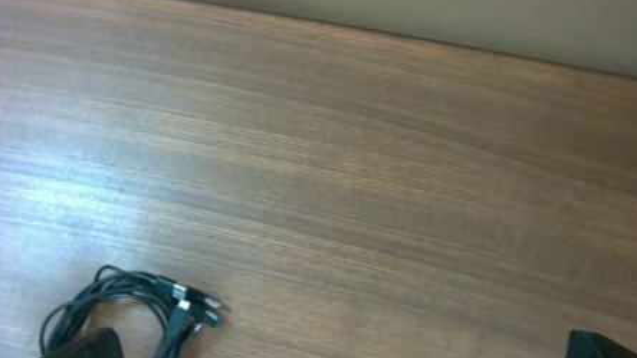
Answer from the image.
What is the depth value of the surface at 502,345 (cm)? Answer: Roughly 38.8 centimeters.
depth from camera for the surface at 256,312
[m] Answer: Roughly 0.414 meters.
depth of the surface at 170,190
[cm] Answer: Roughly 46.0 centimeters.
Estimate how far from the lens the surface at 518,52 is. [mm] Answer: Roughly 488 millimeters.
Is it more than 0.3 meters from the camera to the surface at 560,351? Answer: Yes.
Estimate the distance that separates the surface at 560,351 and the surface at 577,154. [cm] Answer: Roughly 18.8 centimeters.
